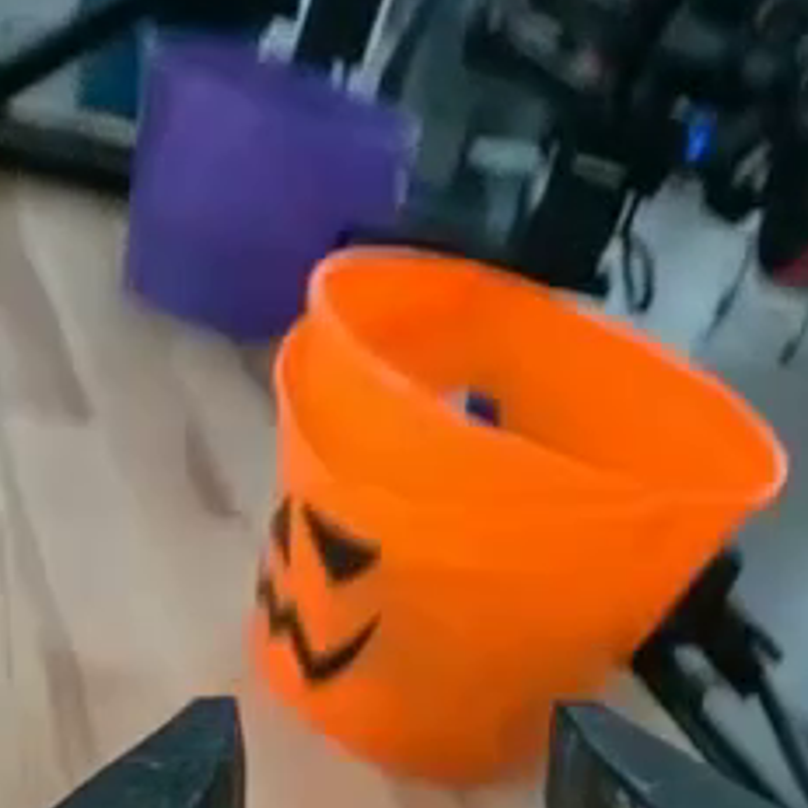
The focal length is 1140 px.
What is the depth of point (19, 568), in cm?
36.5
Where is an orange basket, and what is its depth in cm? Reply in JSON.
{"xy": [487, 550], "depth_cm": 28.4}
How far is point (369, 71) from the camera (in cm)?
72.8
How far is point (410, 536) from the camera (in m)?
0.290
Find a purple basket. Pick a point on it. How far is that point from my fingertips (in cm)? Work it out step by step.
Where the fingertips would meet: at (409, 760), depth ≈ 11.0 cm
Purple basket: at (271, 155), depth ≈ 52.3 cm
Ahead = object depth - fingertip depth = 52.3 - 11.0 = 41.3 cm
Right of the fingertips ≈ -2.6 cm
Down from the fingertips ≈ -20.7 cm
Total distance = √(ahead² + right² + down²) = √(41.3² + (-2.6)² + (-20.7)²) = 46.3 cm
